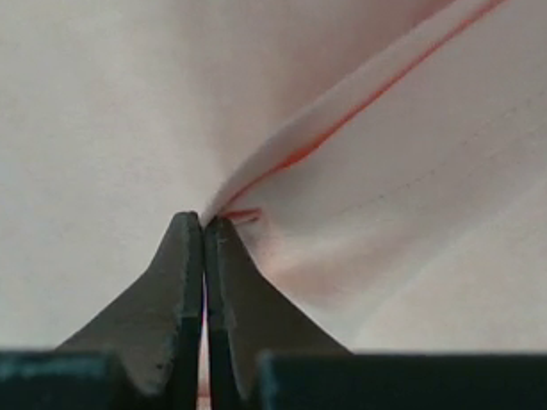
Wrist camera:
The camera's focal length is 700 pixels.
Seen from the camera, the spot at pixel (163, 355) lies at a depth of 7.9 cm.
The distance between the camera and the spot at pixel (449, 327) comes out to 19.0 cm.
The scene depth at the spot at pixel (114, 286) is 22.4 cm.
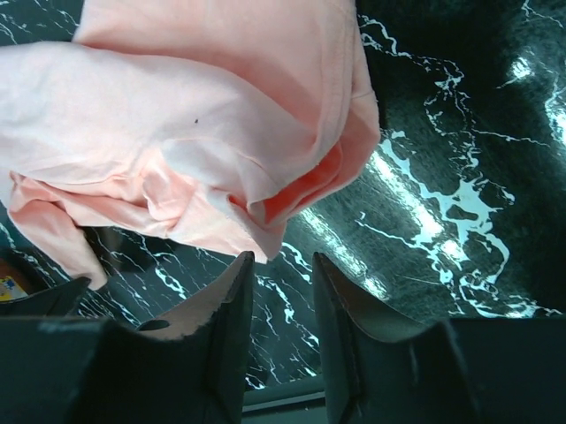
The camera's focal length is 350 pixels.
Seen from the camera, the spot at pixel (19, 188) lies at a depth of 40.7 cm.
The distance between the camera and the spot at pixel (377, 247) comes out to 25.2 cm.
The scene depth at the spot at pixel (512, 77) is 16.6 cm.
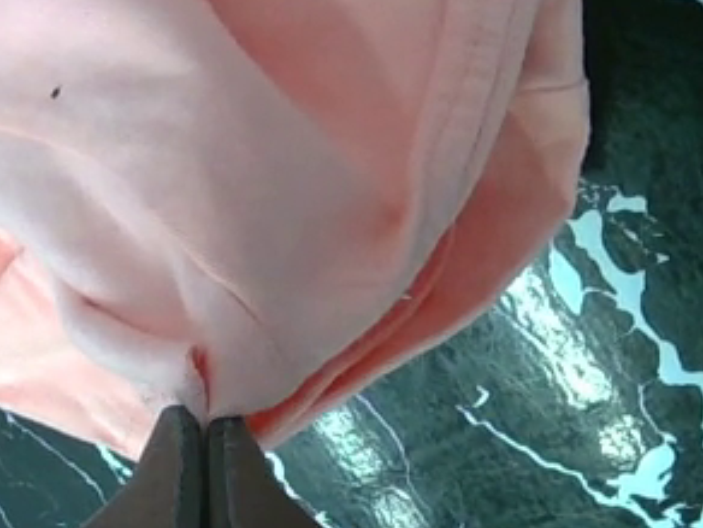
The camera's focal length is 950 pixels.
Seen from the camera, the spot at pixel (622, 396) lies at a depth of 23.1 cm.
The distance between the camera and the spot at pixel (514, 109) comes out to 20.0 cm.
The scene depth at the spot at pixel (232, 1) is 20.8 cm.
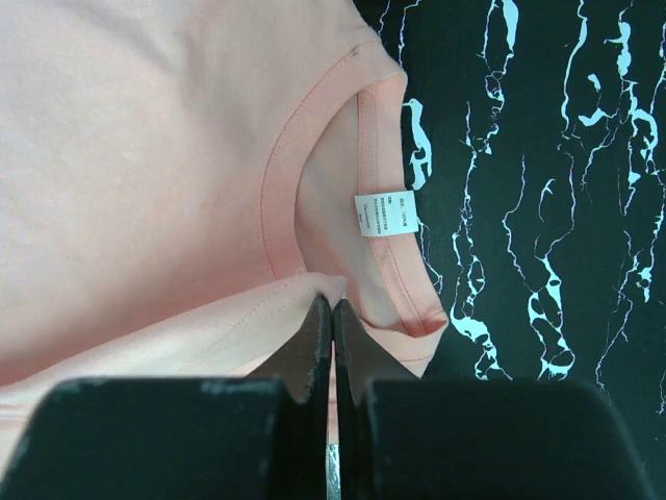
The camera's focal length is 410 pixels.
Seen from the camera, the spot at pixel (25, 79) lies at a depth of 21.2 cm.
The distance between the camera and the spot at pixel (304, 221) comes out to 24.8 cm.
The scene depth at the spot at pixel (586, 109) is 24.5 cm.
